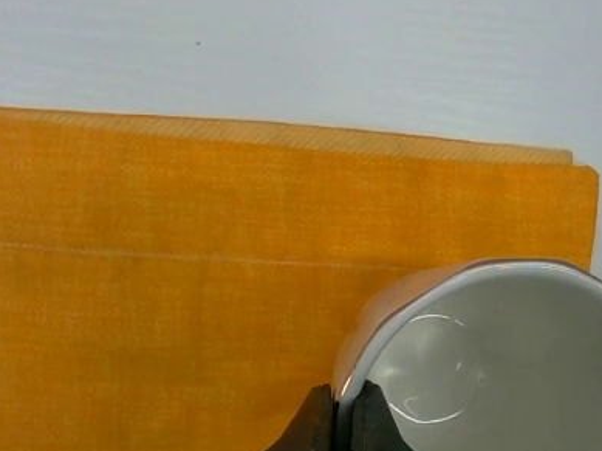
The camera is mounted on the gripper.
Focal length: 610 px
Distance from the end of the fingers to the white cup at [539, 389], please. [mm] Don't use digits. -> seventy-one millimetres
